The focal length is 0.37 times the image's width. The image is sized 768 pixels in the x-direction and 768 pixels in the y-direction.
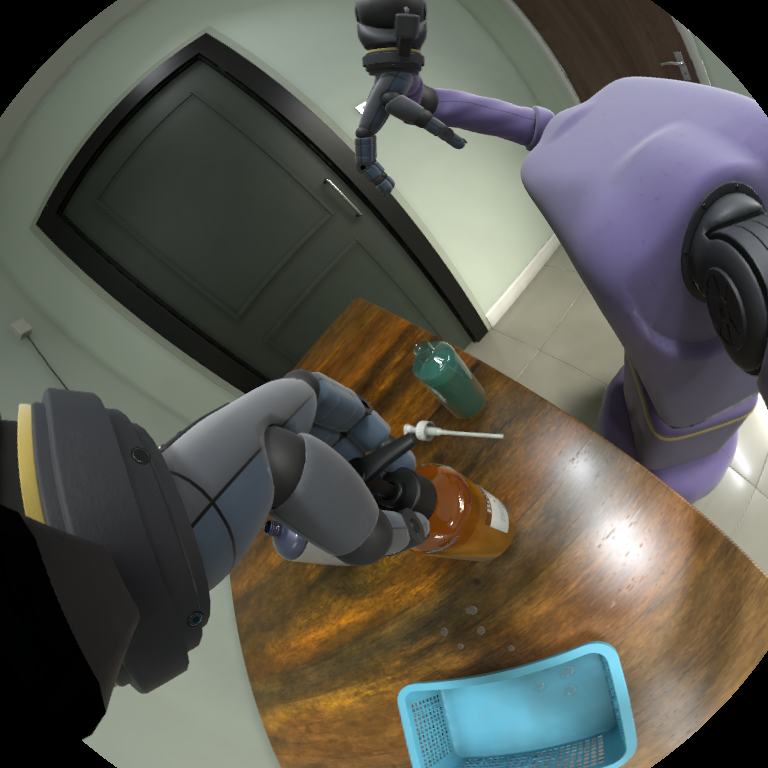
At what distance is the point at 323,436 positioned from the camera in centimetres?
13.6

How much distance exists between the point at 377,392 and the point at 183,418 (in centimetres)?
99.4

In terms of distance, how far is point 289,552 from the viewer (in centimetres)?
31.9

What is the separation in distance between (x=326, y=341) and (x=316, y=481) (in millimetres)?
911

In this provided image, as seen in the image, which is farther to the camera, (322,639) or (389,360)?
(389,360)

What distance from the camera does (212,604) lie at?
1.618ft

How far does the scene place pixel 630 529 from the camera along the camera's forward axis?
190mm

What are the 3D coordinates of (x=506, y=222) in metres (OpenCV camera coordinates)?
(0.673, -0.888, 1.273)

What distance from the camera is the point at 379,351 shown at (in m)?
0.690

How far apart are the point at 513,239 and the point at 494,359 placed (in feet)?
2.333

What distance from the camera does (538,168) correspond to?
277 mm

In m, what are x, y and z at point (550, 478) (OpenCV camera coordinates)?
(0.203, 0.115, 0.290)

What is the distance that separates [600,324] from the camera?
1.058 metres

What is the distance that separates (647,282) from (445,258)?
47.24 inches

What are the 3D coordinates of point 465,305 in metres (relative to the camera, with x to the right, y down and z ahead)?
(0.424, -0.408, 1.386)

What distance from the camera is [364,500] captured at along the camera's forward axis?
0.079m

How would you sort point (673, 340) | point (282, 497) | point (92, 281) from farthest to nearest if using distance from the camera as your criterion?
1. point (92, 281)
2. point (673, 340)
3. point (282, 497)

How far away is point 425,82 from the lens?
0.758 m

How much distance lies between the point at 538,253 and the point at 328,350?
1.452 meters

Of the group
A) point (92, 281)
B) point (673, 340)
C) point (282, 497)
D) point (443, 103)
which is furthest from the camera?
point (92, 281)

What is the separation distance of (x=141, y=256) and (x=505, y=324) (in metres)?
1.795

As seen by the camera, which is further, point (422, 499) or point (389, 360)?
point (389, 360)

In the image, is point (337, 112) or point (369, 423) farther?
point (337, 112)
